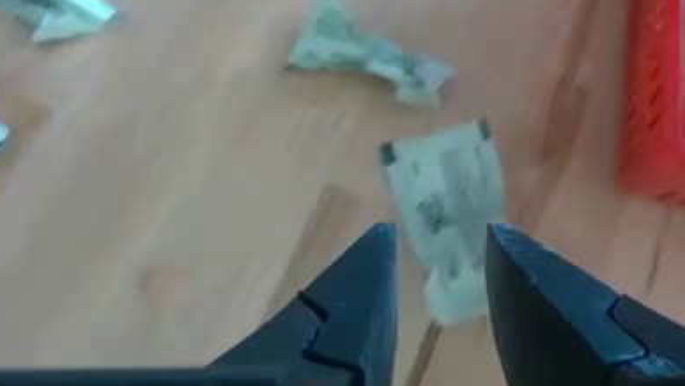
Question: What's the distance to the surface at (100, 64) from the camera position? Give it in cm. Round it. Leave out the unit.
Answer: 19

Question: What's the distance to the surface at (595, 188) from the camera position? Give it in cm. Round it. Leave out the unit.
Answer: 17

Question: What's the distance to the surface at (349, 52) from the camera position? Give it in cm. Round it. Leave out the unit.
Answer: 17

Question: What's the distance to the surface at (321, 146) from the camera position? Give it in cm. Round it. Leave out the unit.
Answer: 18

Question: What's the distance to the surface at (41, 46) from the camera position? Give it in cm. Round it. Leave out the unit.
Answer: 19

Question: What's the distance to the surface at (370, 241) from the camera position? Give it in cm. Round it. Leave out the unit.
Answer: 10

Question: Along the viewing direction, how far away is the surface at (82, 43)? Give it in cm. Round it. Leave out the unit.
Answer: 19

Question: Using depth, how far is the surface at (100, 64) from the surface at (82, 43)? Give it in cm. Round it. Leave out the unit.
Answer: 1

